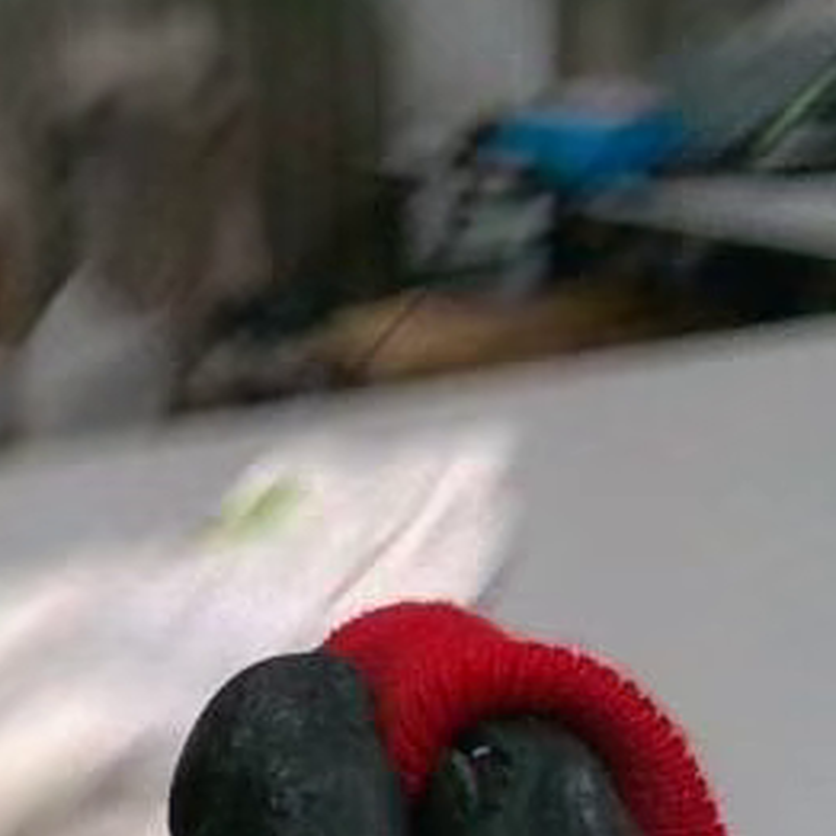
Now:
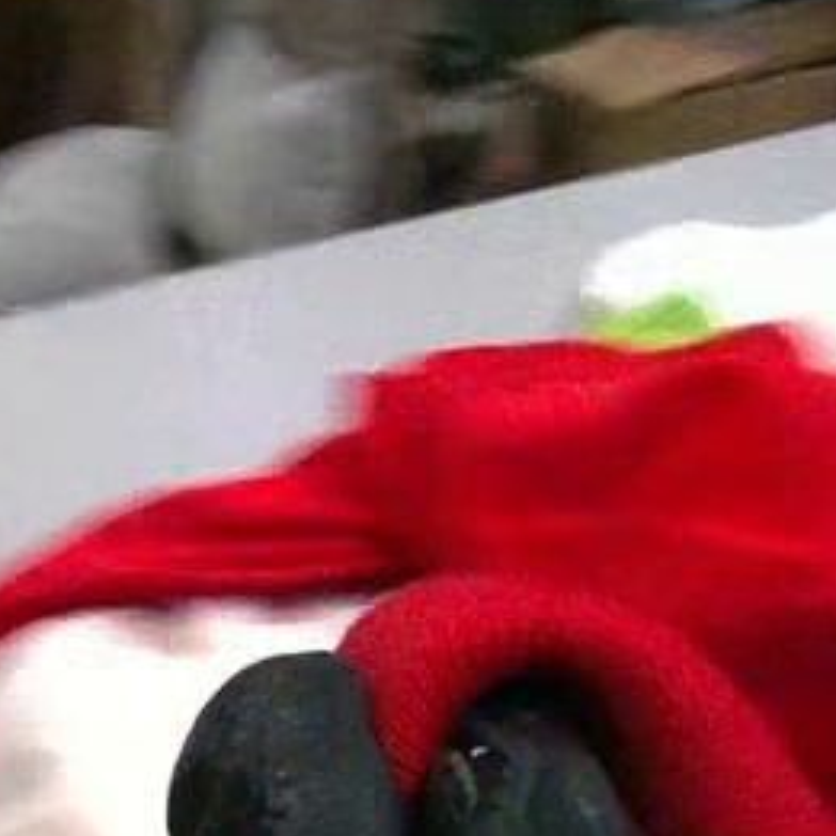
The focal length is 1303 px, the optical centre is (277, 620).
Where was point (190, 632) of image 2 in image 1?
out of view
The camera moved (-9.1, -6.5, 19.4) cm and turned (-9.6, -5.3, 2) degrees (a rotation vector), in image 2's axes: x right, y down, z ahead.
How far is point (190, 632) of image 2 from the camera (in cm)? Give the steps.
Same point in image 1: out of view, so can't triangulate
Estimated depth: about 27.4 cm
